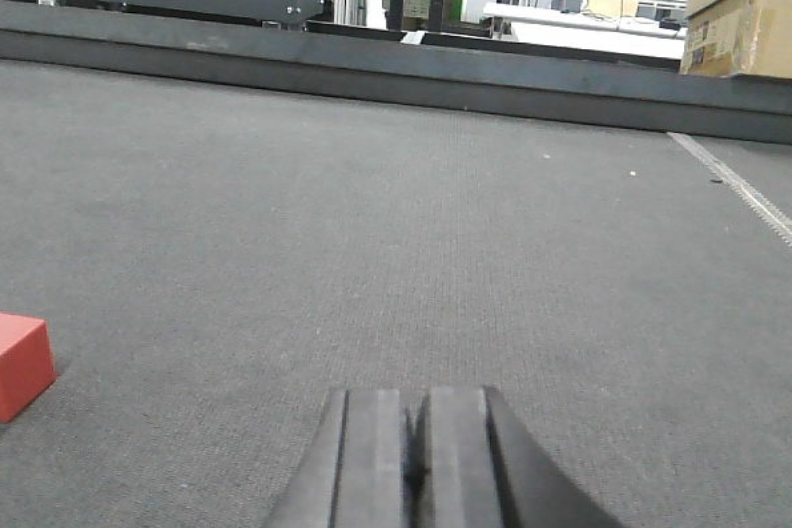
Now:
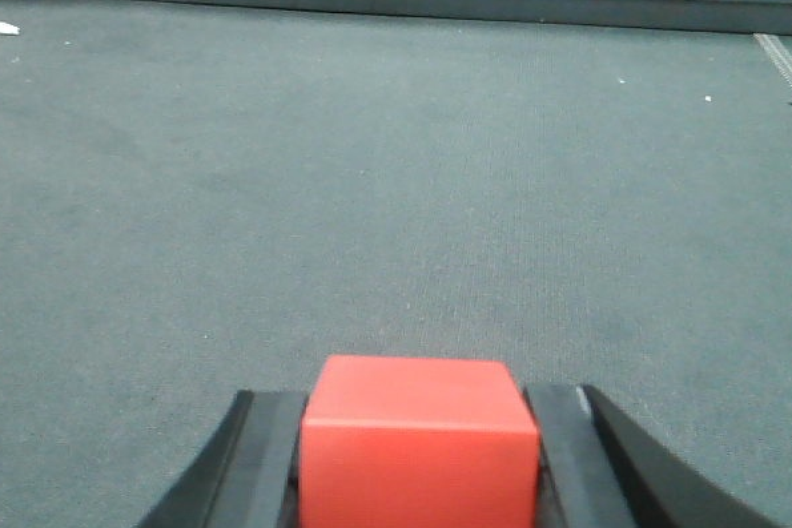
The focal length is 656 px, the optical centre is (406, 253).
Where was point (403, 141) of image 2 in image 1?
[322, 187]
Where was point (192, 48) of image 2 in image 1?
[94, 101]
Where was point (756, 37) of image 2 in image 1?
[669, 135]
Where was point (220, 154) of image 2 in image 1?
[107, 185]
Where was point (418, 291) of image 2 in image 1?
[331, 317]
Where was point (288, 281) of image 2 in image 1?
[169, 302]
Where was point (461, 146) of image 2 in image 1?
[384, 195]
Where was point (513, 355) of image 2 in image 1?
[446, 383]
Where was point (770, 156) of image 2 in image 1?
[701, 220]
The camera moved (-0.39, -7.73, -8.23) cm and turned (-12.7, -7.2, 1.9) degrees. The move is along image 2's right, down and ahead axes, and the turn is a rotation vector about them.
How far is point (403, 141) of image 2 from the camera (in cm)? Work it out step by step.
In image 1: (322, 187)
Lens distortion: small
Corrected for the turn = (322, 187) rotated by (12.7, 7.2, -1.9) degrees = (398, 37)
Disparity in y = 37 − 141 = -104 px
Pixels from centre = 37 − 253 = -216 px
Depth = (focal length × move down − pixels from centre × move ahead) ÷ disparity = (656 × (-7.73) − (-216) × (-8.23)) ÷ (-104) = (-5070.88 − 1777.68) ÷ (-104) = -6848.56 ÷ (-104) = 65.9 cm
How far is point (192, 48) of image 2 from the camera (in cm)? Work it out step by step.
In image 1: (94, 101)
Lens distortion: small
Corrected for the turn = (94, 101) rotated by (12.7, 7.2, -1.9) degrees = (163, -41)
Disparity in y = -41 − 48 = -89 px
Pixels from centre = -41 − 253 = -294 px
Depth = (focal length × move down − pixels from centre × move ahead) ÷ disparity = (656 × (-7.73) − (-294) × (-8.23)) ÷ (-89) = (-5070.88 − 2419.62) ÷ (-89) = -7490.5 ÷ (-89) = 84.2 cm
